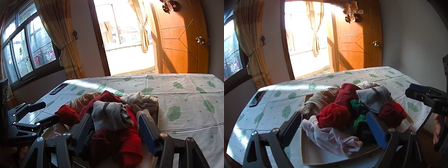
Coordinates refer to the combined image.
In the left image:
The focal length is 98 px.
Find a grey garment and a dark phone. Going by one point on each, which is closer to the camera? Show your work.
Grey garment: pixel (108, 117), depth ~ 18.2 cm
Dark phone: pixel (59, 88), depth ~ 65.7 cm
Depths: 18.2 < 65.7
Answer: grey garment
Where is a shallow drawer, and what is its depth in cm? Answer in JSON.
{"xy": [157, 107], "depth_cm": 25.0}
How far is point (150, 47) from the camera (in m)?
2.572
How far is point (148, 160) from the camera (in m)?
0.152
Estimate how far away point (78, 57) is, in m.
1.105
